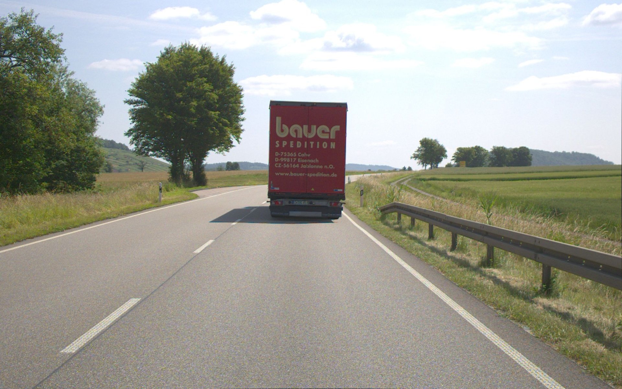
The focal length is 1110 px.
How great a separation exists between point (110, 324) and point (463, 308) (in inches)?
164

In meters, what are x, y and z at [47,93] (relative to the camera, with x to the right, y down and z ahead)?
(-10.78, -3.99, 45.78)

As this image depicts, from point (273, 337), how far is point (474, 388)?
2.93m

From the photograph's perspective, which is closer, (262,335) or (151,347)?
(151,347)

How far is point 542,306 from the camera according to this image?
1245 cm

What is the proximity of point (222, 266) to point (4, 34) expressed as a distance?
3212cm

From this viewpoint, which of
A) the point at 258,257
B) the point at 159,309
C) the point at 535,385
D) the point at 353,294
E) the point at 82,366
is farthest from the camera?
the point at 258,257

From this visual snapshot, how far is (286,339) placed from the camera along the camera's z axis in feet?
33.8

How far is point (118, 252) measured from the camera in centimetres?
2117

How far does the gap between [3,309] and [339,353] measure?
464 cm

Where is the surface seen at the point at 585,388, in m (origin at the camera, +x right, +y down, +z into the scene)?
(2.01, 1.43, 8.06)

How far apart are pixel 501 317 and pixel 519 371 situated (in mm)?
3418

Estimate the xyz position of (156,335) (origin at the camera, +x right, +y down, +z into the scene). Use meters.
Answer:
(-1.43, 1.35, 10.44)

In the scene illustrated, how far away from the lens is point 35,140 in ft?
151

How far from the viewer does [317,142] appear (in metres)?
35.8

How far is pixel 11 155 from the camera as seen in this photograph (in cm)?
4799

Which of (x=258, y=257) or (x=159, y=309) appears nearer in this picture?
(x=159, y=309)

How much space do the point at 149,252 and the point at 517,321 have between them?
35.2 ft

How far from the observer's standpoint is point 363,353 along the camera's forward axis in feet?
31.3

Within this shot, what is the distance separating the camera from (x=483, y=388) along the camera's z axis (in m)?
8.12

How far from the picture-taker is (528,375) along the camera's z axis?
868 cm

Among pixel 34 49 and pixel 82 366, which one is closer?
pixel 82 366

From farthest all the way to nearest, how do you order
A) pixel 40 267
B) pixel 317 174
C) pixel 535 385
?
pixel 317 174 > pixel 40 267 > pixel 535 385
